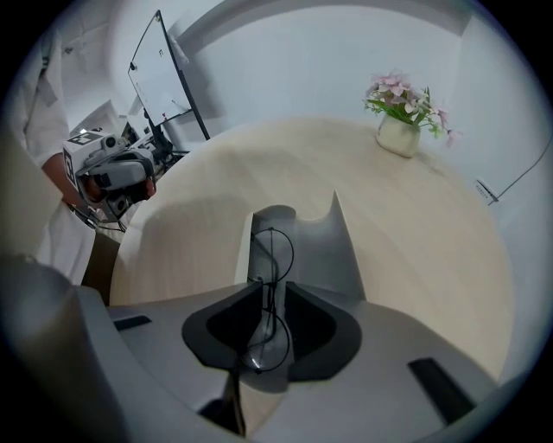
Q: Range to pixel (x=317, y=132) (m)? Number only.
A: 0.335
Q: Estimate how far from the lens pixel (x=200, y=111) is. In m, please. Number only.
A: 1.006
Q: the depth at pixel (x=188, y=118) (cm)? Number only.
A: 110.3
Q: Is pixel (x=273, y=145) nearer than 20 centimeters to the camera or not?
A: No.
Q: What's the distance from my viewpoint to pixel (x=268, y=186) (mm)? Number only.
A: 223
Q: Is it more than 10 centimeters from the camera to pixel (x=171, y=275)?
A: Yes.
